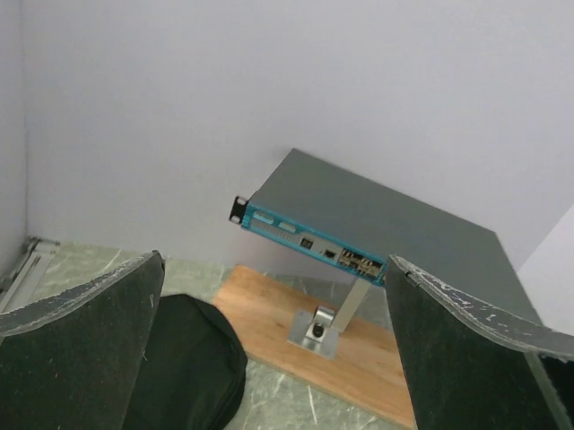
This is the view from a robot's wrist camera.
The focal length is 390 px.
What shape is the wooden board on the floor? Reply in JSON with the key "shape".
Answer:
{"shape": "rectangular"}
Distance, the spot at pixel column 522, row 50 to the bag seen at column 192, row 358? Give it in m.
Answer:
0.808 meters
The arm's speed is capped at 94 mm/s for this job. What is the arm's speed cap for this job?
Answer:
94 mm/s
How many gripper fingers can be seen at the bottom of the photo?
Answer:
Two fingers
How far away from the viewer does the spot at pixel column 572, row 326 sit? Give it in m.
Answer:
0.875 meters
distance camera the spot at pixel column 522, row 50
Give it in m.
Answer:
0.722 meters
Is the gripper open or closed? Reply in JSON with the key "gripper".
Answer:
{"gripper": "open"}
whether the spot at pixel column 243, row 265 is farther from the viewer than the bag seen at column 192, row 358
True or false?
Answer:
True
